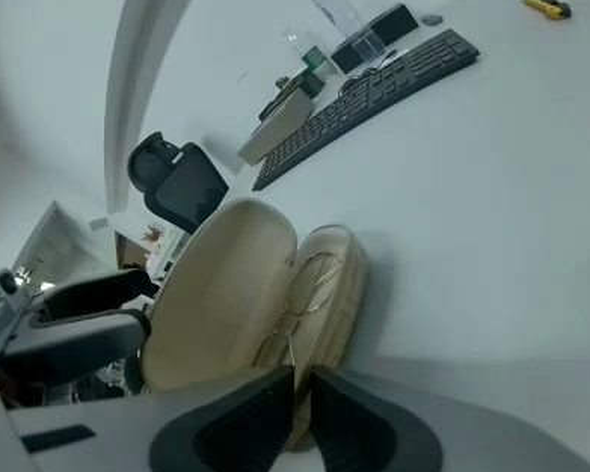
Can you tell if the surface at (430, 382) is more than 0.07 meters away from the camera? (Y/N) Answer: Y
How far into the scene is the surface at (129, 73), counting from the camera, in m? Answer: 0.872
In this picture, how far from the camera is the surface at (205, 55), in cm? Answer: 77.7
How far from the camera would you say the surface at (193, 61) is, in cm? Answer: 80.8
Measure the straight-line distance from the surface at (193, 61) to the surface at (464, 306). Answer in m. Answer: 1.173
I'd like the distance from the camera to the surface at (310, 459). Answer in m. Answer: 0.102
